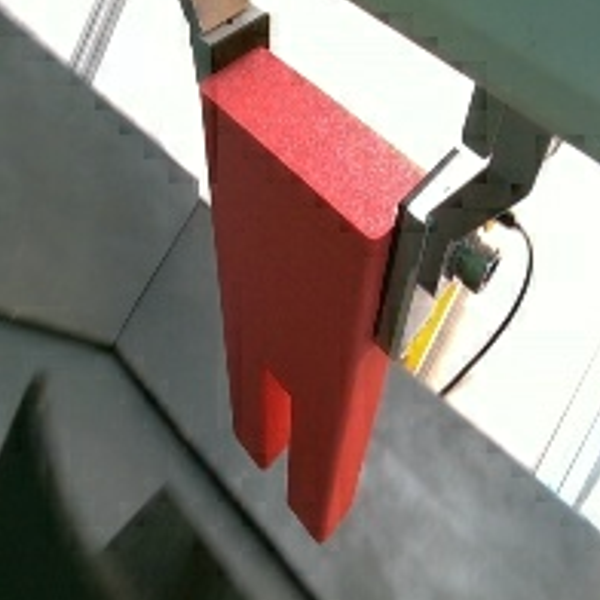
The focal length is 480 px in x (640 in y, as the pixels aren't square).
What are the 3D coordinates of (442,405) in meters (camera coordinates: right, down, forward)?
(0.134, 0.075, 0.453)

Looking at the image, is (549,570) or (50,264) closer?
(549,570)

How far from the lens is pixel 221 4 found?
0.427 ft

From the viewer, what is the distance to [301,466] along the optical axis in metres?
0.190

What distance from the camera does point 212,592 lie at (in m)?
0.226

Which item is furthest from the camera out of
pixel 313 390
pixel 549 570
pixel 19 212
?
pixel 19 212

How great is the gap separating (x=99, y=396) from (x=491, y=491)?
0.331 metres

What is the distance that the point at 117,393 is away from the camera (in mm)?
413

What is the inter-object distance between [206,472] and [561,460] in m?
0.340

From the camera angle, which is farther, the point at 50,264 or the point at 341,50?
the point at 341,50

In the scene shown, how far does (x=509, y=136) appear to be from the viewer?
0.295 feet

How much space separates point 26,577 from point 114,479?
0.511 feet

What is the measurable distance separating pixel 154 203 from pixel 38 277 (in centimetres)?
17.6

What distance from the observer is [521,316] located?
53.7 cm

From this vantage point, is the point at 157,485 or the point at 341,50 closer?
the point at 157,485

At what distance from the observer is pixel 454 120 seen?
0.630 m

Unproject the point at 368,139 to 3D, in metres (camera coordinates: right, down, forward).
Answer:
(0.018, -0.031, 0.127)

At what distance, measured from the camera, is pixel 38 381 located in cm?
17.1

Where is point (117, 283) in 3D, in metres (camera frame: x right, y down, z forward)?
(-0.186, -0.013, 0.482)

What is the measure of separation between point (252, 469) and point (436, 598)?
0.520 ft

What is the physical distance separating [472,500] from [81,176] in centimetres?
42.0

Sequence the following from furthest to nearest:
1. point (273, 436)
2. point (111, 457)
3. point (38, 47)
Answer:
point (38, 47), point (111, 457), point (273, 436)

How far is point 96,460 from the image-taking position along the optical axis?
309mm
